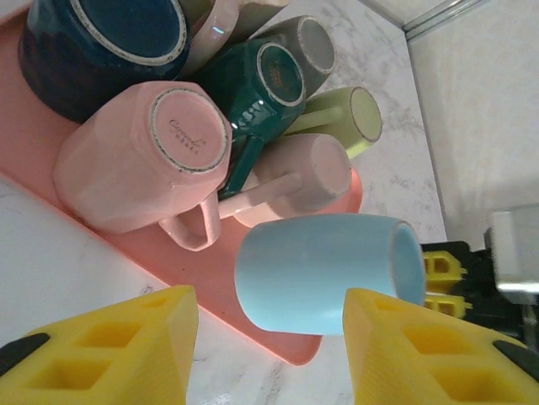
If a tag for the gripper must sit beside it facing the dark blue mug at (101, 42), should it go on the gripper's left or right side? left
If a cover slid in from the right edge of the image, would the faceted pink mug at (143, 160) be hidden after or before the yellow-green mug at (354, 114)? after
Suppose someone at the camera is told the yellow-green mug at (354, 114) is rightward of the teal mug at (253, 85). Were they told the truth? yes
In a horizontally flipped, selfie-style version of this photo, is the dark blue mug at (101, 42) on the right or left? right
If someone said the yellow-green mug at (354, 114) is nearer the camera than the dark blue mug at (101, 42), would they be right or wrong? wrong
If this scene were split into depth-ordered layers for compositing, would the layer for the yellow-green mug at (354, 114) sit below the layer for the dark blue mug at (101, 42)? yes
